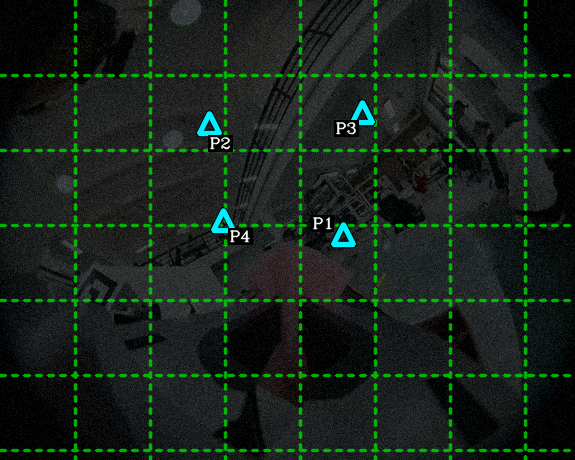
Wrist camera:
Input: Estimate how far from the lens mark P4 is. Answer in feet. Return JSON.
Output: {"answer_ft": 25.5}
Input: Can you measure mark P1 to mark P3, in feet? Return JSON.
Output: {"answer_ft": 9.8}
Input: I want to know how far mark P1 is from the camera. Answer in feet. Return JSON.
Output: {"answer_ft": 7.5}
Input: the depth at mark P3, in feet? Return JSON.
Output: {"answer_ft": 7.9}
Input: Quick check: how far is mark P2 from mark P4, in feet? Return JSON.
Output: {"answer_ft": 17.5}
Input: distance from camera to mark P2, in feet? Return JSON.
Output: {"answer_ft": 12.0}
